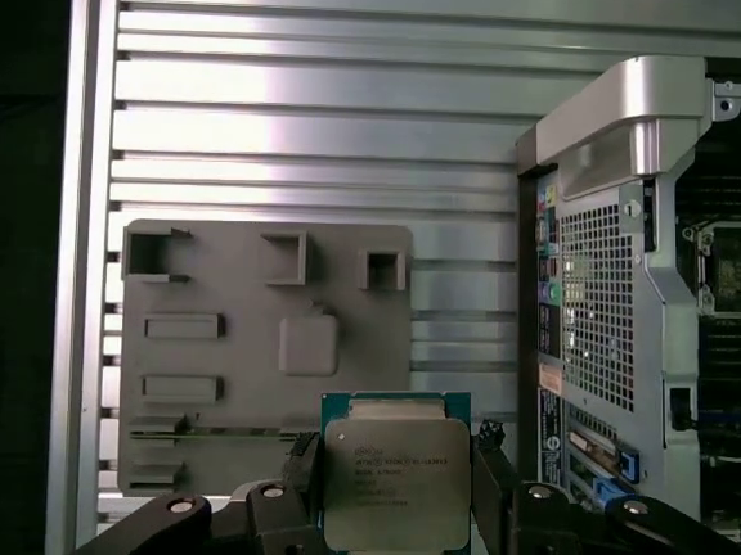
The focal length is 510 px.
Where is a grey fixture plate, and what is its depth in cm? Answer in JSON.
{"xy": [265, 338], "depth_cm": 38.7}
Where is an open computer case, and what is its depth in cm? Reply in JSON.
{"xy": [598, 287], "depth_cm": 29.6}
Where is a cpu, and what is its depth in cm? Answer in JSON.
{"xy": [395, 475], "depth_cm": 14.8}
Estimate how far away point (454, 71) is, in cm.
40.9
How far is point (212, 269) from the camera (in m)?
0.388
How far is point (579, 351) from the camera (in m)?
0.319
